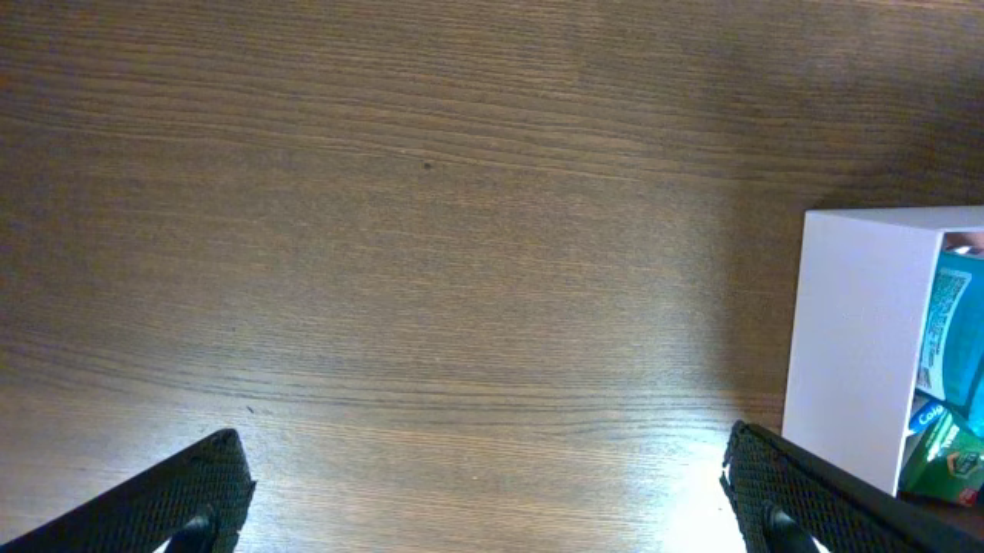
Input: How far laterally do the gripper fingers have to travel to be aligned with the green soap bar at column 944, row 466?
a: 10.7 in to the right
b: 10.7 in to the left
Output: a
Input: How far does the blue bottle at column 950, row 354 sit to either side of the jaws?
a: 7.7 in to the right
b: 7.7 in to the left
Output: a
Input: the depth at the blue bottle at column 950, row 354?
a: 8.3 in
b: 4.1 in
Output: a
Input: If the hand keeps moving straight where it points, how far until the fingertips are level with the green soap bar at column 944, row 466?
a: 5.9 in
b: 3.4 in
Output: a
Input: As seen by the hand camera, should the hand move up or down to line up on the green soap bar at column 944, row 466?
a: down
b: up
Output: a
